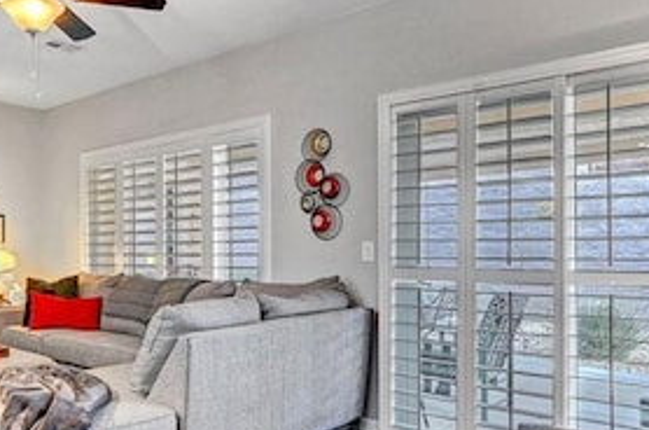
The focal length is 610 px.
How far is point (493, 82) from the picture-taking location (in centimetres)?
361

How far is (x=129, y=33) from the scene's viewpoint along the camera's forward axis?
14.4ft

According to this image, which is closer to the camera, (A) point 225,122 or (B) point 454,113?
(B) point 454,113

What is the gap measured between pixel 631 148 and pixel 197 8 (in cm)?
261

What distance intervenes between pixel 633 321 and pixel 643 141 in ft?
2.81

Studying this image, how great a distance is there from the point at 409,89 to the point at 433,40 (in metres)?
0.31

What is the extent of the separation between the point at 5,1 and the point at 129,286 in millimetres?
2810

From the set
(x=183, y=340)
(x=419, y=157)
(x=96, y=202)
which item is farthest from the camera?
(x=96, y=202)

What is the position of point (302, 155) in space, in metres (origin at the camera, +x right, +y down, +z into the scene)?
(-0.20, -0.41, 4.42)

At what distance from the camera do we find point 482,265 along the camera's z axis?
359 cm

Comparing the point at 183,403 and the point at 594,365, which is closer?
the point at 183,403

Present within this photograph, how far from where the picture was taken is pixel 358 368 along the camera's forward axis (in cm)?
388

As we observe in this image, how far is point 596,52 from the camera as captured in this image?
3.35m

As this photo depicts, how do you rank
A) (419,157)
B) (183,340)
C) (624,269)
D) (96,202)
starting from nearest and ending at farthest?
(183,340) < (624,269) < (419,157) < (96,202)

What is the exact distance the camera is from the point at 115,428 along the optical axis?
234 cm

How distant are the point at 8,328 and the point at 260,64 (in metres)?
3.05

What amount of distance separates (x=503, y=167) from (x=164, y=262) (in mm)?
2978

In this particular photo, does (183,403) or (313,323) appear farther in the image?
(313,323)

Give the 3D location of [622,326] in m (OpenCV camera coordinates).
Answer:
(1.40, 0.55, 3.22)

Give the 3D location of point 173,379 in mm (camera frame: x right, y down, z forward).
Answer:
(-703, 755, 2668)

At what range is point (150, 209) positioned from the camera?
17.6 ft

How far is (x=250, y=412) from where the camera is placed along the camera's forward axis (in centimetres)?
302

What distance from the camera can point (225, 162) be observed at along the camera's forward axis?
4862 mm
